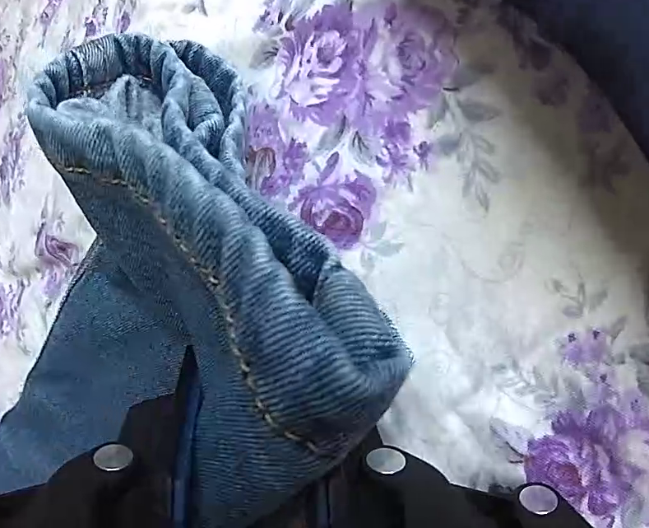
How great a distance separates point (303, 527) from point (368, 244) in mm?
68

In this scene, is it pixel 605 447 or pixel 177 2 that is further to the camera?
pixel 177 2

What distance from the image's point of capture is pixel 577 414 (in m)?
0.075

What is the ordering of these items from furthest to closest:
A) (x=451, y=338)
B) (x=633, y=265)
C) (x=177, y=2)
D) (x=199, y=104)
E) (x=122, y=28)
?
(x=122, y=28)
(x=177, y=2)
(x=199, y=104)
(x=451, y=338)
(x=633, y=265)

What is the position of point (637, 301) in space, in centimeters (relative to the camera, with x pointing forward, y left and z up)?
(6.9, -5.0, -0.6)

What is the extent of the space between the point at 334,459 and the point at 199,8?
13.6cm

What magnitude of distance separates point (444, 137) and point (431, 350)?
0.130ft

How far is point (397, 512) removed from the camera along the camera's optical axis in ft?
0.236

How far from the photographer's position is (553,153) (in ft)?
0.258

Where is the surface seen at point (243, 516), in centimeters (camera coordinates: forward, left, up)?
(9.0, 1.5, -5.0)

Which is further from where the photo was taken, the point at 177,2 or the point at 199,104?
the point at 177,2

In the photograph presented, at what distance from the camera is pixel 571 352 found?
0.076 meters

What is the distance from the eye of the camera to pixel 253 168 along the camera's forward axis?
124mm

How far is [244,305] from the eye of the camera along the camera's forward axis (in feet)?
0.278

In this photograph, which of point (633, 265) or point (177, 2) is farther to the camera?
point (177, 2)

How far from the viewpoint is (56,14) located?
23.2 cm

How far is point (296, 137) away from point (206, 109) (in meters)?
0.023

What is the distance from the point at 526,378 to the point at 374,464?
0.030 m

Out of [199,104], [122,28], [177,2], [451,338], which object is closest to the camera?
[451,338]

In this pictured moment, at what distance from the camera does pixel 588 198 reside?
0.075 metres

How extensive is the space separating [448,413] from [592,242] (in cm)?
4.0

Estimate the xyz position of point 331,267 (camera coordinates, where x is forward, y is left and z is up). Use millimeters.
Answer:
(87, -1, -1)

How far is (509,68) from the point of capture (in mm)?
83
